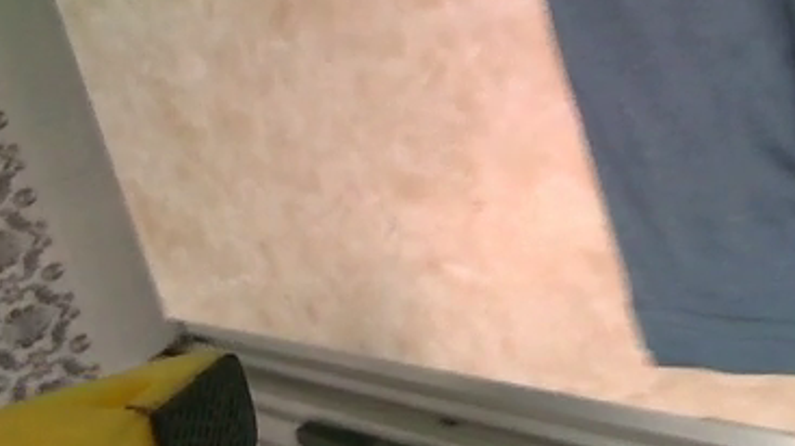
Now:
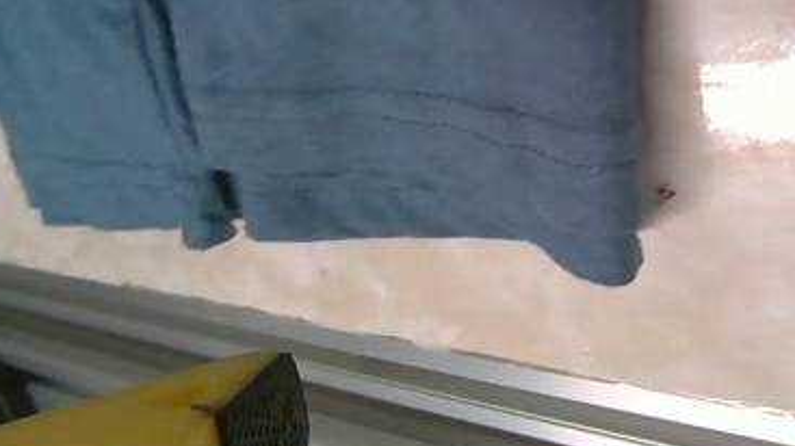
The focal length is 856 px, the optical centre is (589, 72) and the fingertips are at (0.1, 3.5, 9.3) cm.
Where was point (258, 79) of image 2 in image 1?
out of view
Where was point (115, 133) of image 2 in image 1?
[772, 296]
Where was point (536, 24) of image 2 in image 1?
out of view
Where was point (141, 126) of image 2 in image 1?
out of view
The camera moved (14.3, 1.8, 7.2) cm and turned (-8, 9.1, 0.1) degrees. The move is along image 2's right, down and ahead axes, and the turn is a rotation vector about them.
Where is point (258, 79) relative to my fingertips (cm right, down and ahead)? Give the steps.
Same point in image 1: out of view, so can't triangulate
Depth by eye ≈ 18.8 cm
Right of the camera = (x − centre x) × depth ÷ focal length = (258 − 589) × 18.8 ÷ 856 = -7.3 cm
Down from the camera = (y − centre y) × depth ÷ focal length = (79 − 72) × 18.8 ÷ 856 = 0.2 cm
Offset = (right, down, depth) − fingertips = (-7.3, 0.2, 18.8) − (0.1, 3.5, 9.3) = (-7.4, -3.3, 9.5) cm
Would closing now pinch that exact spot? no
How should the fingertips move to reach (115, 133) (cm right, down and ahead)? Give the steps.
Same point in image 1: (772, 296)
Lens distortion: small
Without the rotation = (772, 296) rotated by (8, -9.1, -0.1) degrees = (631, 168)
Disparity in x = 631 − 115 = 516 px
Pixels from centre = 631 − 589 = 42 px
Depth = (focal length × move right − pixels from centre × move ahead) ÷ disparity = (856 × 14.3 − 42 × 7.2) ÷ 516 = (12240.8 − 302.4) ÷ 516 = 11938.4 ÷ 516 = 23.1 cm
Right of the camera = (x − centre x) × depth ÷ focal length = (115 − 589) × 23.1 ÷ 856 = -12.8 cm
Down from the camera = (y − centre y) × depth ÷ focal length = (133 − 72) × 23.1 ÷ 856 = 1.6 cm
Offset = (right, down, depth) − fingertips = (-12.8, 1.6, 23.1) − (0.1, 3.5, 9.3) = (-12.9, -1.9, 13.8) cm
Would closing now pinch that exact spot? no
